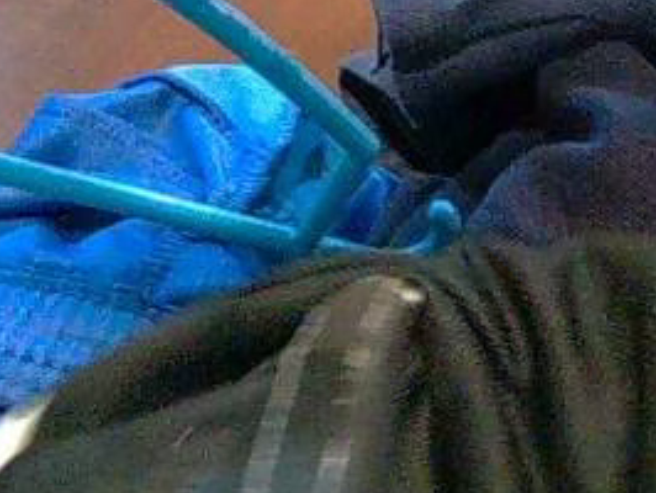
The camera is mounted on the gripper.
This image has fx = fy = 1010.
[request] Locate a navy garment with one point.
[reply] [573, 89]
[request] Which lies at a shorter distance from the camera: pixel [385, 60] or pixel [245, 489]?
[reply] Weighing pixel [385, 60] against pixel [245, 489] for camera distance, the nearer is pixel [245, 489].
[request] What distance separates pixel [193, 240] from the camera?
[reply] The picture puts pixel [193, 240] at a depth of 11 in.
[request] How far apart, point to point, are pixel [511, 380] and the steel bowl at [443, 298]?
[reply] I can't spot any steel bowl.
